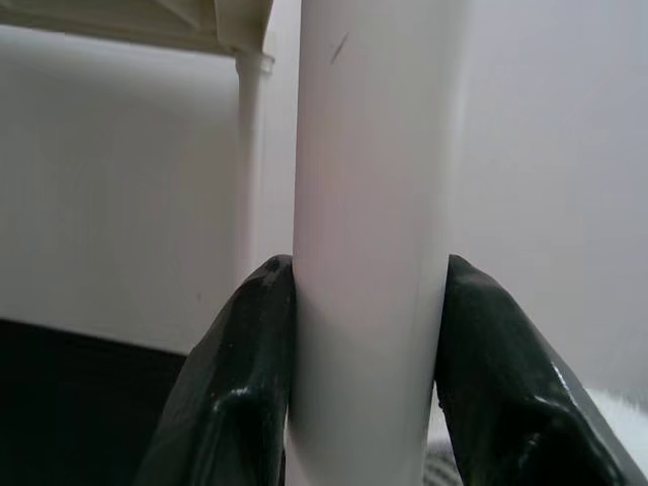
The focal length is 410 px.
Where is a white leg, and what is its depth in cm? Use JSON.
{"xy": [379, 68], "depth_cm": 6.9}
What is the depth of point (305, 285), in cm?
7.9
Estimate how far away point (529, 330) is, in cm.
6.6
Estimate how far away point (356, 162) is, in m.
0.071
